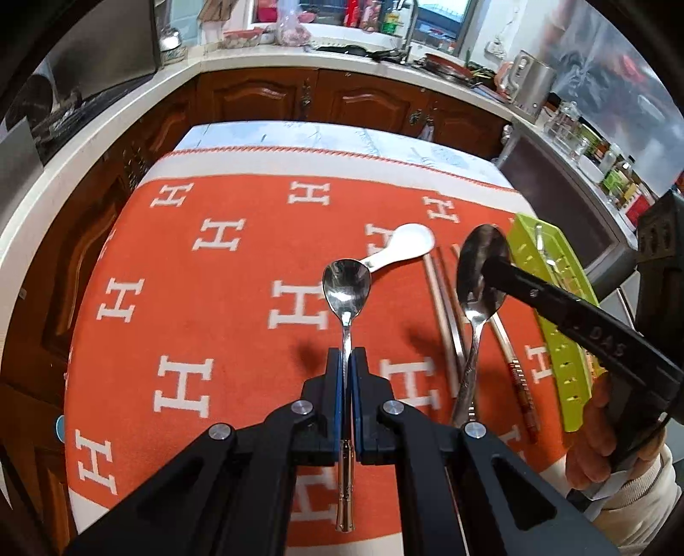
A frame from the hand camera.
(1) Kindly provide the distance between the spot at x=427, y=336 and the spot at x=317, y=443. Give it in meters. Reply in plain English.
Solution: Straight-line distance, the spot at x=427, y=336 to the spot at x=317, y=443: 0.174 m.
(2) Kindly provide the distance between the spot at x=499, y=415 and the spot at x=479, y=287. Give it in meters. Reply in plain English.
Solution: Straight-line distance, the spot at x=499, y=415 to the spot at x=479, y=287: 0.130 m.
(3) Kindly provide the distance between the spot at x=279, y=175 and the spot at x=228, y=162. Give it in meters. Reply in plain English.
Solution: Straight-line distance, the spot at x=279, y=175 to the spot at x=228, y=162: 0.086 m.
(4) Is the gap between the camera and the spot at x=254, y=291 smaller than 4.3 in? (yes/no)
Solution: no
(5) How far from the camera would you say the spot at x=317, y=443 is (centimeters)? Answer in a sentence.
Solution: The distance from the camera to the spot at x=317, y=443 is 6.8 cm.
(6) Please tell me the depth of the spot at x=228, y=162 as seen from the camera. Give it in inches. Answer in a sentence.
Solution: The spot at x=228, y=162 is at a depth of 12.3 in.
